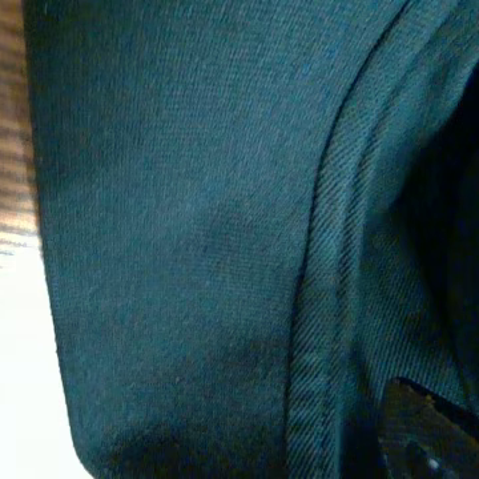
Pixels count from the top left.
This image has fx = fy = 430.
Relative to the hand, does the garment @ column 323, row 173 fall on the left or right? Right.
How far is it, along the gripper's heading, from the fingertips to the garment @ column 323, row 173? 1.3 centimetres.
